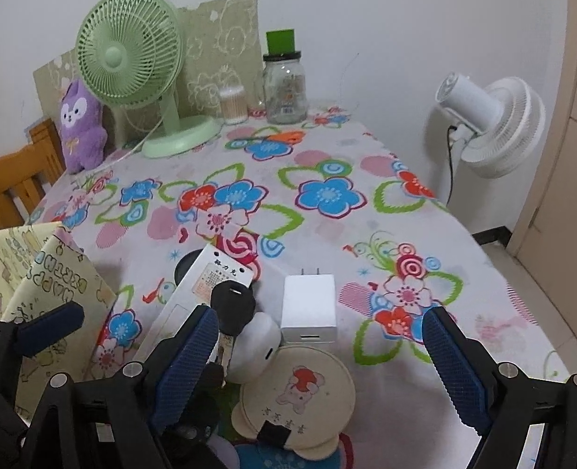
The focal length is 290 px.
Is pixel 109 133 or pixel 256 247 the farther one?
pixel 109 133

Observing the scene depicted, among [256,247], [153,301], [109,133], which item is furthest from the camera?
[109,133]

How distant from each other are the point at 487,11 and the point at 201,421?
977 millimetres

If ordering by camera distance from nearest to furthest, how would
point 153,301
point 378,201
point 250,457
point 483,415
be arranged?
point 483,415 → point 250,457 → point 153,301 → point 378,201

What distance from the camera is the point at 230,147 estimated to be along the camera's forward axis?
1.550 ft

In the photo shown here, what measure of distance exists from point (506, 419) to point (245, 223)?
290 millimetres

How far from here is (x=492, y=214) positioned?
996 millimetres

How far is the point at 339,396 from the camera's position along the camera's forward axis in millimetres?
157

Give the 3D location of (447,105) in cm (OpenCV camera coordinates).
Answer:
(35.7, -29.8, 53.8)

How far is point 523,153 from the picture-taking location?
45.0cm

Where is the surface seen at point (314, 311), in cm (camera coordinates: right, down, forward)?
(1.7, 5.3, 19.2)

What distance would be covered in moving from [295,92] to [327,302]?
42.9cm

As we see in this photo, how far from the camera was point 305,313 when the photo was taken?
19.2 cm

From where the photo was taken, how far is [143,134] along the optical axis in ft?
2.002

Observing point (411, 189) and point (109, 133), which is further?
point (109, 133)

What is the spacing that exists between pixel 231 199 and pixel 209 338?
26.2 centimetres

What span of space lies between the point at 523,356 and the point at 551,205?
1.092 meters

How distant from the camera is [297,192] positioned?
34.5 cm

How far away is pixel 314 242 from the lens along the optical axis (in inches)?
10.86

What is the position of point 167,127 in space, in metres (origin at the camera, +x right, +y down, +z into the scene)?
(-0.246, -0.210, 0.513)

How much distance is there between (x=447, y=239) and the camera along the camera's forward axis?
0.843ft

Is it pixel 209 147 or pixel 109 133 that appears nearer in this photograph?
pixel 209 147

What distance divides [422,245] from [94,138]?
25.41 inches
